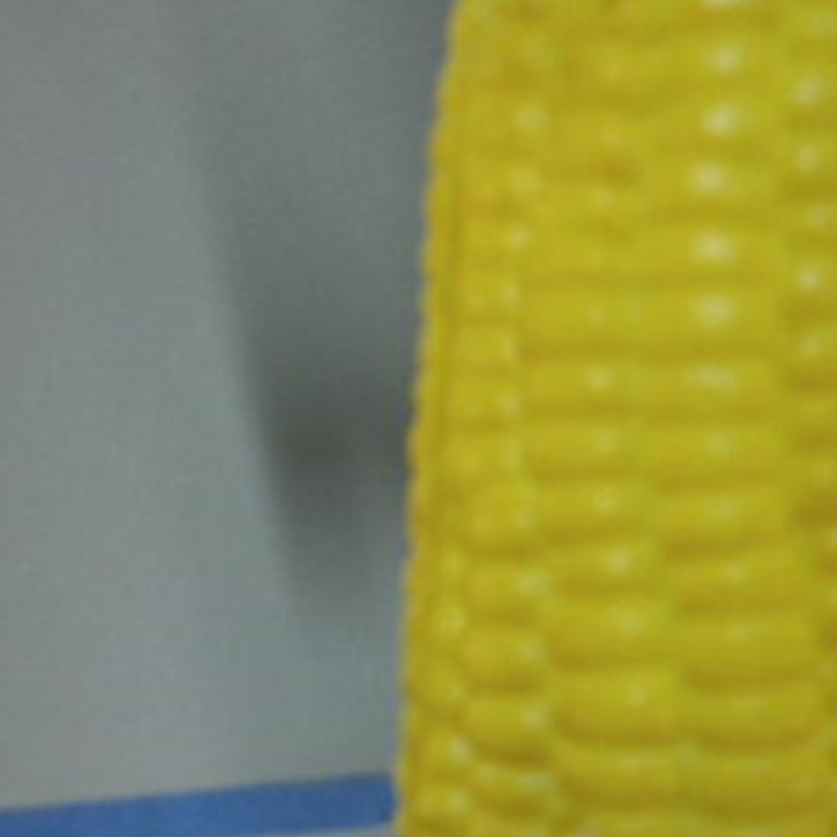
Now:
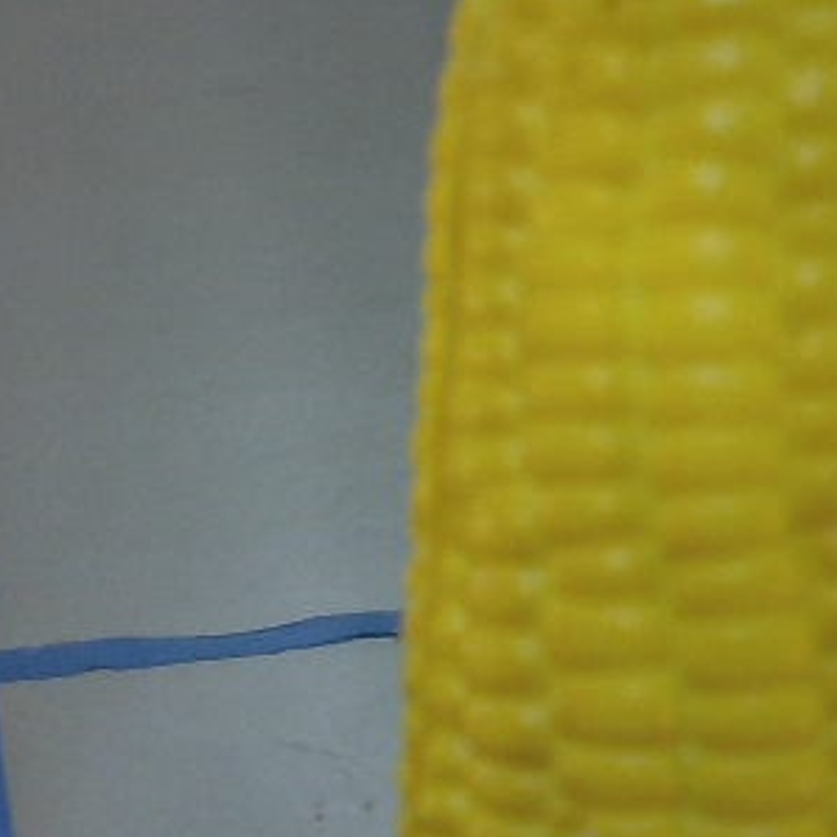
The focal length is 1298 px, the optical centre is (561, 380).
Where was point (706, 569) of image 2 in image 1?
moved
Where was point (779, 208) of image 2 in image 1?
moved
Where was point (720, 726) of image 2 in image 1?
moved
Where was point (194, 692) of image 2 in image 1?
out of view
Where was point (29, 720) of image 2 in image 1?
hidden
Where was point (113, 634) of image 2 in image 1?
hidden
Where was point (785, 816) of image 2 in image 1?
moved
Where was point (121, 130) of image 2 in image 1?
out of view
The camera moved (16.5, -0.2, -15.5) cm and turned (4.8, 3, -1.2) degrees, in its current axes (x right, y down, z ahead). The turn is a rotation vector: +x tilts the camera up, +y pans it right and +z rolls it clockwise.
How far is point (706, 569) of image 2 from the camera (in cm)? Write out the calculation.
Same point in image 1: it moved, so can't triangulate
Depth ≈ 9.7 cm
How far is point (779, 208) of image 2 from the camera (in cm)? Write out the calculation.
Same point in image 1: it moved, so can't triangulate
Depth ≈ 9.8 cm
